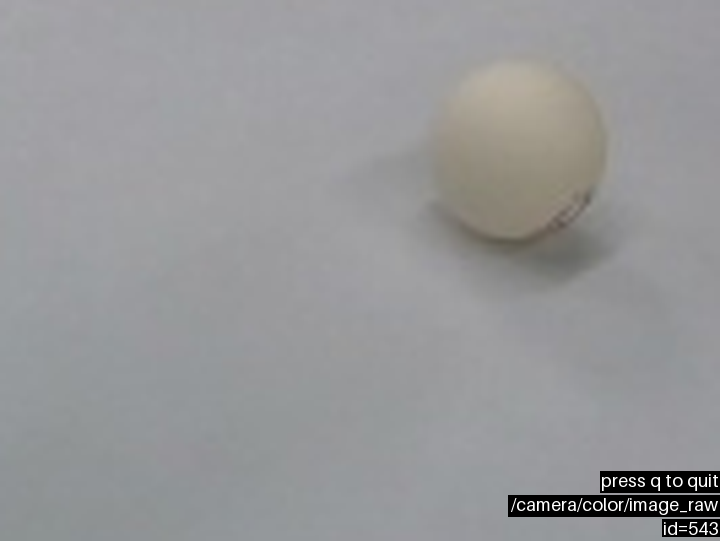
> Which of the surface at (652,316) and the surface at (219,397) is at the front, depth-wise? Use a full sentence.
Between the surface at (652,316) and the surface at (219,397), the one that comes first in depth is the surface at (219,397).
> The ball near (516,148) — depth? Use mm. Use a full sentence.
From the lens, the ball near (516,148) is about 244mm away.
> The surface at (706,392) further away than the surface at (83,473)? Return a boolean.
true
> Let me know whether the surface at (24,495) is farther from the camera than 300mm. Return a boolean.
false
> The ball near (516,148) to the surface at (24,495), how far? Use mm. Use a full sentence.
Measured in 3D, the distance from the ball near (516,148) to the surface at (24,495) is 119mm.
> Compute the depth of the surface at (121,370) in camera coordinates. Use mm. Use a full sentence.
In this image, the depth of the surface at (121,370) is roughly 221mm.
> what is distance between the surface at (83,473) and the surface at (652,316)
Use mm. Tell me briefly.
Straight-line distance, the surface at (83,473) to the surface at (652,316): 122mm.
